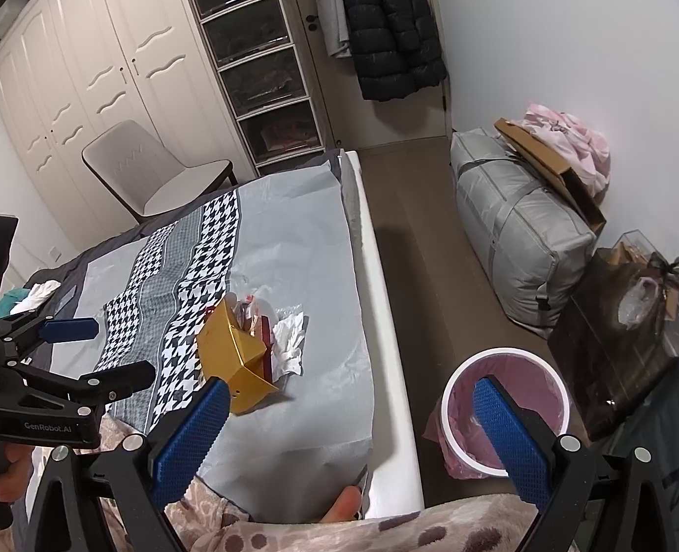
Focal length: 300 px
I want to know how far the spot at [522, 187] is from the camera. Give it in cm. 70.6 centimetres
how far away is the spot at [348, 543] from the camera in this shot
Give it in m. 0.148 metres
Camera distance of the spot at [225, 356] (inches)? 13.4 inches
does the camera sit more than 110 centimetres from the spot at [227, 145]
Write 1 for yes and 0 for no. 1
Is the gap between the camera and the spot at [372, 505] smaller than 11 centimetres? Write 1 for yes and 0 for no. 0
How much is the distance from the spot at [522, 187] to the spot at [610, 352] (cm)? 49.2 centimetres
